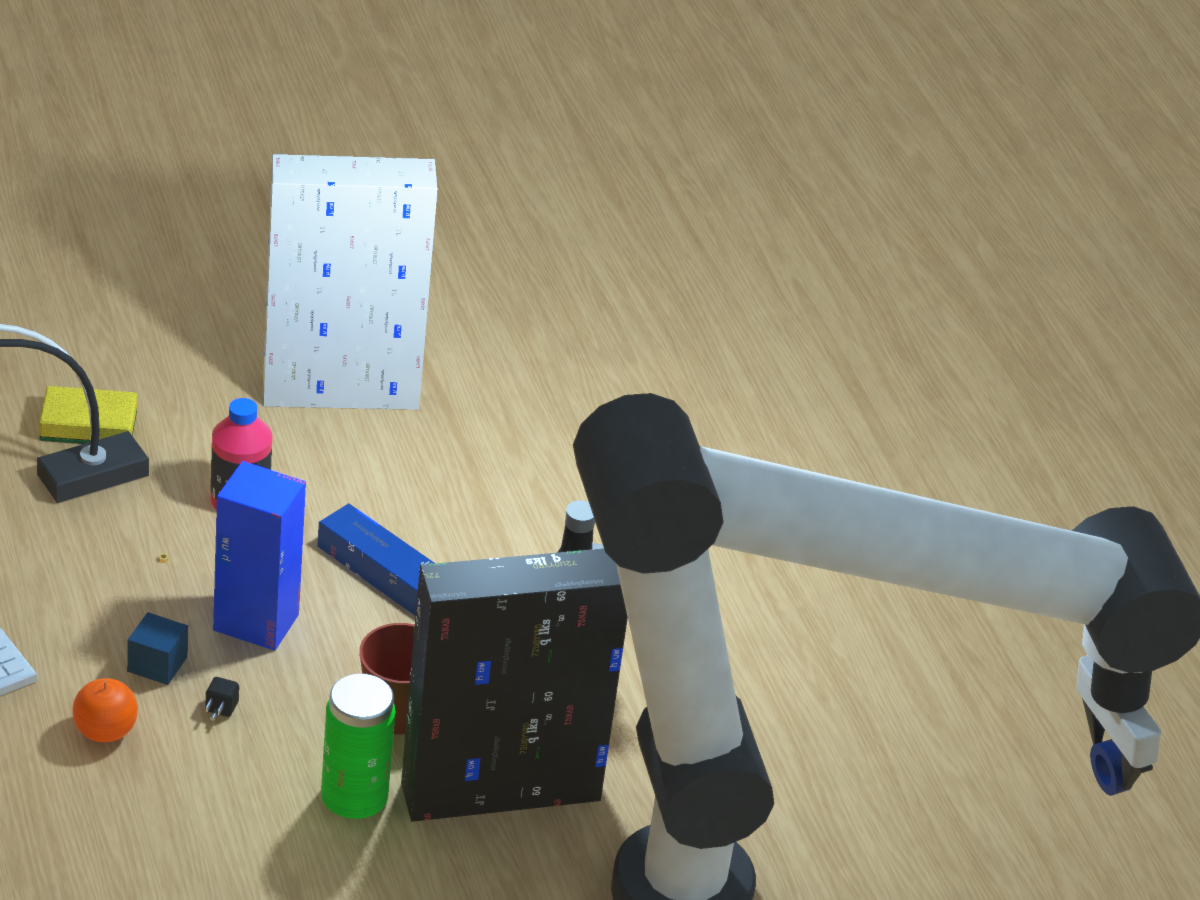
Input: camera distance: the spot at [102, 277] less than the block seen at [157, 648]? (yes/no)
Output: no
Input: Is the spot at [256, 186] more remote from the camera than the spot at [1069, 582]? (yes/no)
Output: yes
Input: Would the spot at [235, 422] be more than 6 meters from the camera in this shot? (yes/no)
Output: no
Input: what depth is the box seen at [258, 555] at
Report lengths in m.
Output: 3.11
Input: How long would a straight line from the sponge seen at [73, 414] to the block seen at [157, 648] be (m)?
Output: 0.40
Input: How far is the spot at [641, 295] from where the picture was taken (m)?
Output: 3.73
